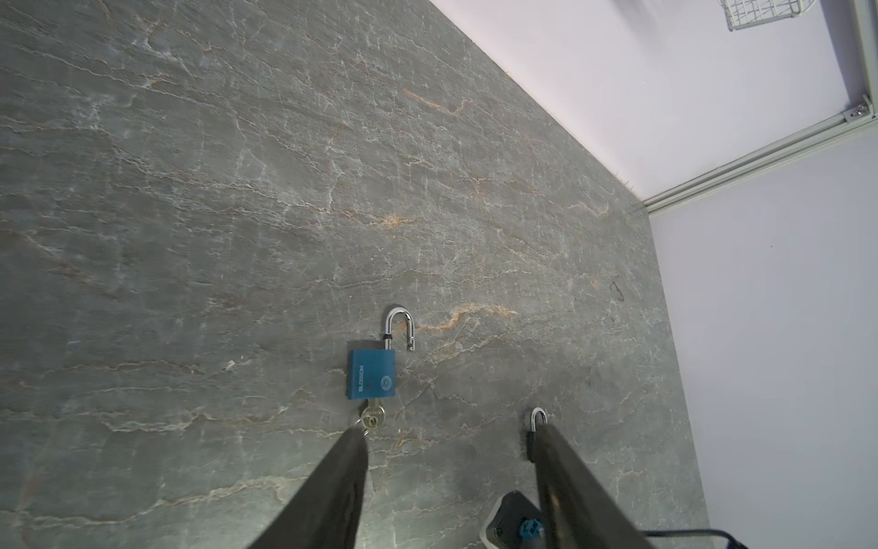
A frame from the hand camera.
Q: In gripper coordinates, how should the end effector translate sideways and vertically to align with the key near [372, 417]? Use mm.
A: Shift 54 millimetres left and 115 millimetres down.
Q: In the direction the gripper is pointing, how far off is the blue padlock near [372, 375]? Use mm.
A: The blue padlock near [372, 375] is 121 millimetres ahead.
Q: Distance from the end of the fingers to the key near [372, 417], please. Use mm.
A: My estimate: 165 millimetres.
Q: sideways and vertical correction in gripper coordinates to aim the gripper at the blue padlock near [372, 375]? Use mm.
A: Go 55 millimetres left and 90 millimetres down.
